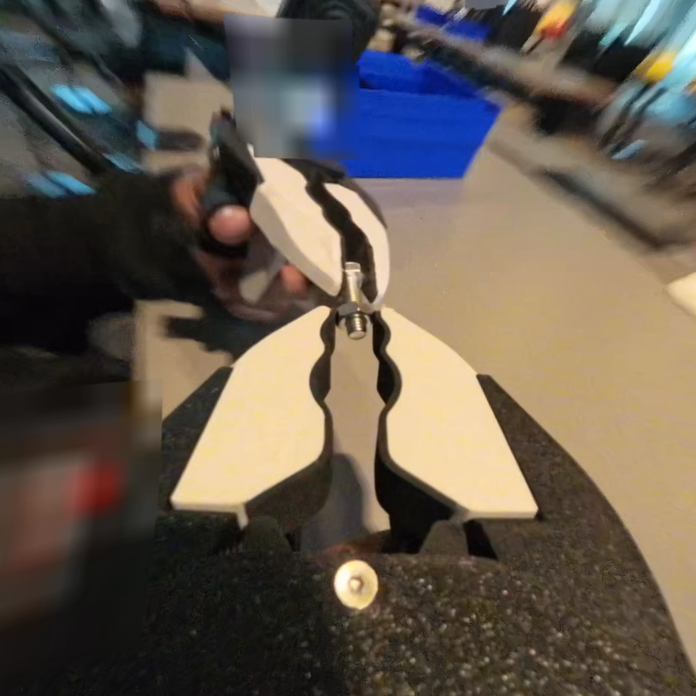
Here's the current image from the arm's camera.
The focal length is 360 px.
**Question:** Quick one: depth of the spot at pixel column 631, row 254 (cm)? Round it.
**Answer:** 44

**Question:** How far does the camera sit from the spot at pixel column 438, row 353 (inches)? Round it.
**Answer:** 4

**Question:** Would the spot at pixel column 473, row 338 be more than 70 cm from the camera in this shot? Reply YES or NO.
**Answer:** NO

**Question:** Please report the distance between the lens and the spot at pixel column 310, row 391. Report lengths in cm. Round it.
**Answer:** 9

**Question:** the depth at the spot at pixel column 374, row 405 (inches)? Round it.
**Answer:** 9

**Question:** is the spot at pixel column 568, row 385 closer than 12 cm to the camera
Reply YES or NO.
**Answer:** NO

